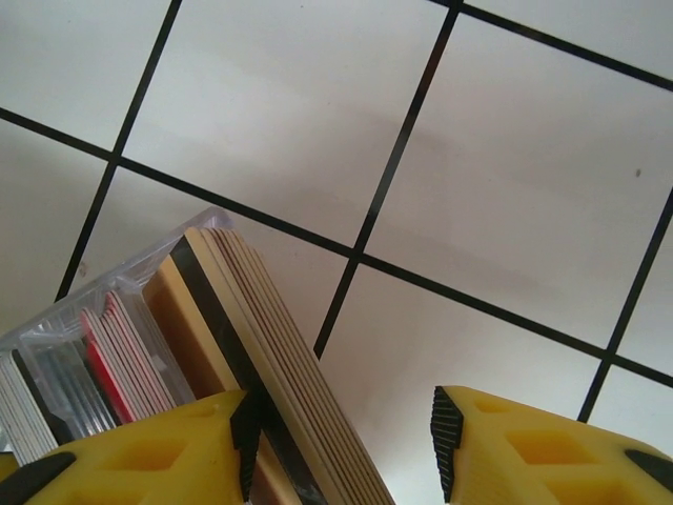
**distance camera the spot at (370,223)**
The depth of the spot at (370,223) is 15.4 cm.

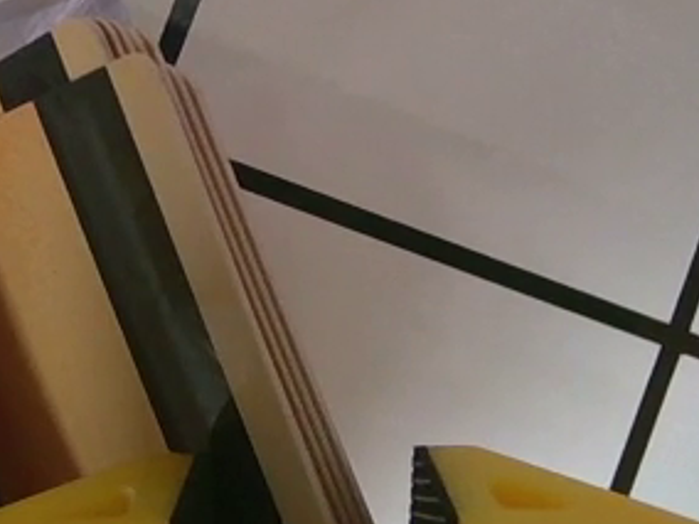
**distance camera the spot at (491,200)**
The depth of the spot at (491,200) is 16.8 cm.

